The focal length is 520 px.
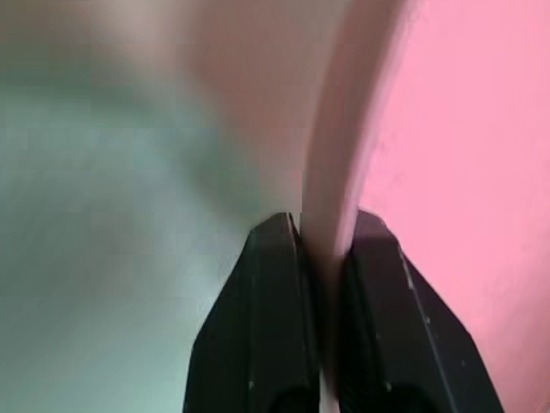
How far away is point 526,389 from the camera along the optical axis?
0.185 m

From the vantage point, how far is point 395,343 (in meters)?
0.065

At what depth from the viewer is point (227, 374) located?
6.2cm

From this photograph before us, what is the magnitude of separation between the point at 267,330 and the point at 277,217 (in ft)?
0.077

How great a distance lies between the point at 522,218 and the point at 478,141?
0.051 m

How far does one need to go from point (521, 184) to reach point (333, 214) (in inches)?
4.75

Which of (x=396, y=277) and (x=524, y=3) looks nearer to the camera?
(x=396, y=277)

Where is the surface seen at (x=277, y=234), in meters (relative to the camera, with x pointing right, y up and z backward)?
(0.000, -0.004, -0.077)

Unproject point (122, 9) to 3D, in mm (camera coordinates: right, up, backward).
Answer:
(-38, 48, -125)

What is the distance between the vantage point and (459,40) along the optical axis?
12.1 centimetres

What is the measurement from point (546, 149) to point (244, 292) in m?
0.148

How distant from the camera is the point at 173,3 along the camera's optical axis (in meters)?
0.138

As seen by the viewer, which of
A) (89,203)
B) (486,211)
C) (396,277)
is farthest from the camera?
(486,211)

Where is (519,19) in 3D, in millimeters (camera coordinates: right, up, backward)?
(63, 49, -135)

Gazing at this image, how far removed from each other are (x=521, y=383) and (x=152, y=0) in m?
0.173

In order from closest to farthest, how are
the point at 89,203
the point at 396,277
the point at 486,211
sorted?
the point at 396,277 → the point at 89,203 → the point at 486,211

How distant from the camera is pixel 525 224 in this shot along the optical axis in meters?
0.182

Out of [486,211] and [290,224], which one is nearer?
[290,224]

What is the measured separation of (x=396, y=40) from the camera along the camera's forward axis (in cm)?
6.6

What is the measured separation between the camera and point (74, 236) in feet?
0.372

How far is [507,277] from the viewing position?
0.600 feet

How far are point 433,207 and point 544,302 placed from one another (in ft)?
0.295

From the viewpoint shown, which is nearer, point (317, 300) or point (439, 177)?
point (317, 300)
